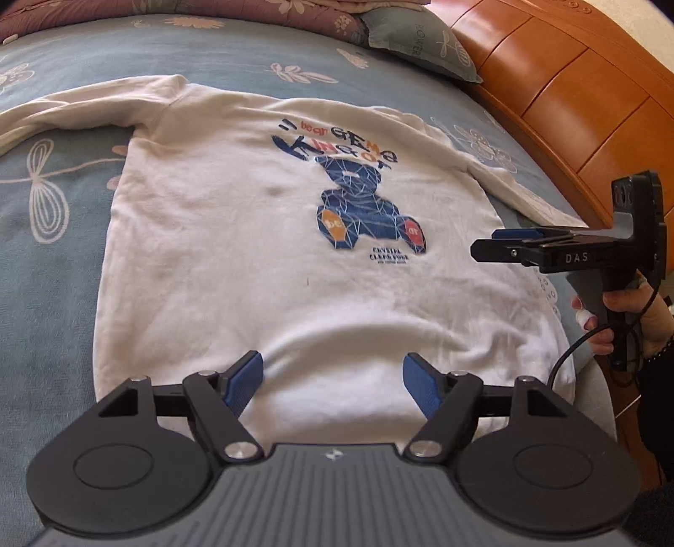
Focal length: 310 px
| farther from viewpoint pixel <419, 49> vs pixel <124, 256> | pixel <419, 49> |
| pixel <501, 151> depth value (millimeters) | 605 |
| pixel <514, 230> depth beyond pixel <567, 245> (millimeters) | 46 |
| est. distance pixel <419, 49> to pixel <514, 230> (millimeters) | 847 |
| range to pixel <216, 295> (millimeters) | 172 |
